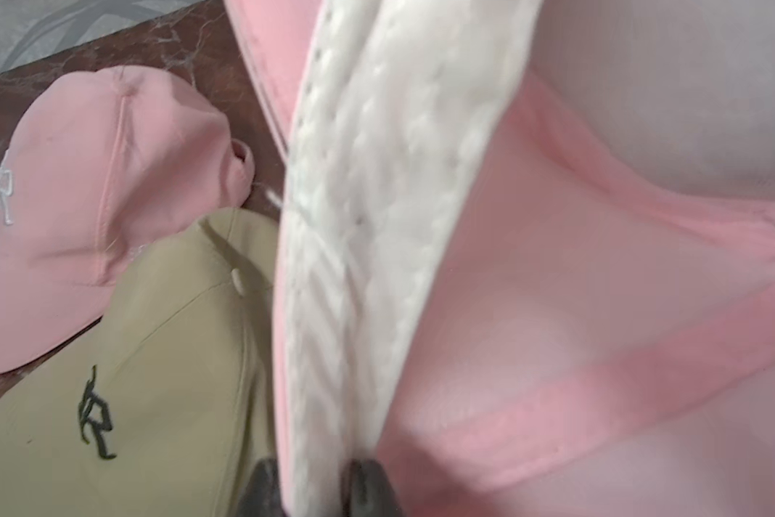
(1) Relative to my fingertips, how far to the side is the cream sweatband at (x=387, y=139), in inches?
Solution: 0.4 in right
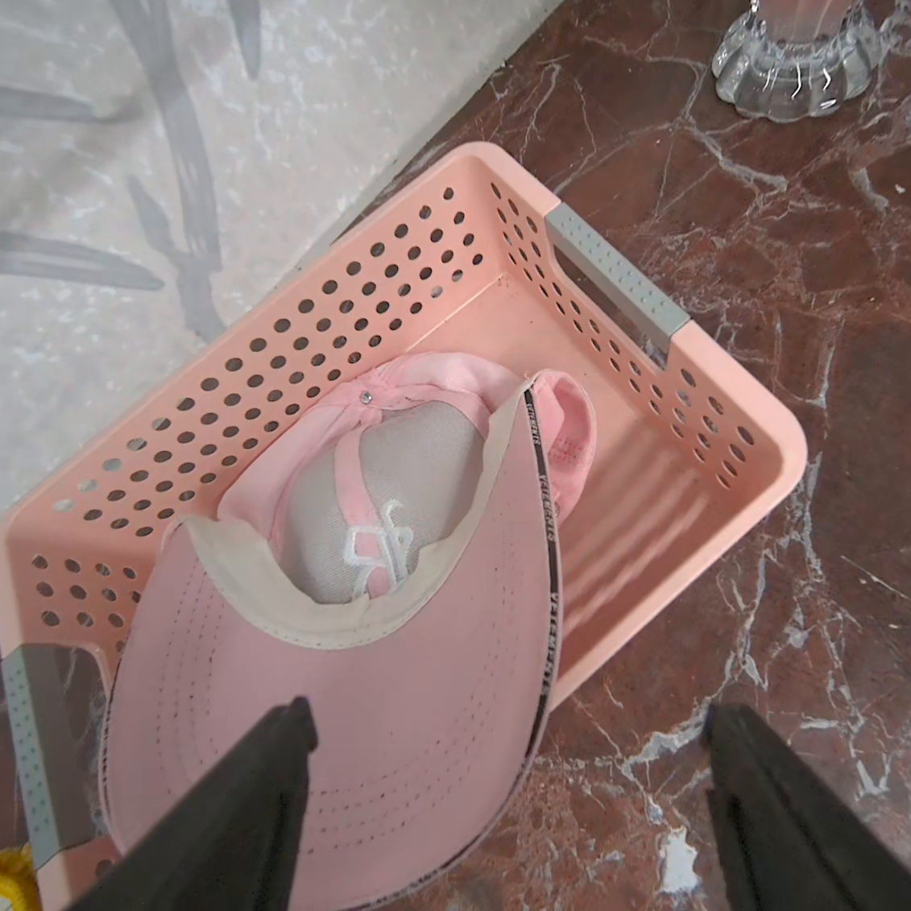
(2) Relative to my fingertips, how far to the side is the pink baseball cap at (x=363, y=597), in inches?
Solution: 2.4 in left
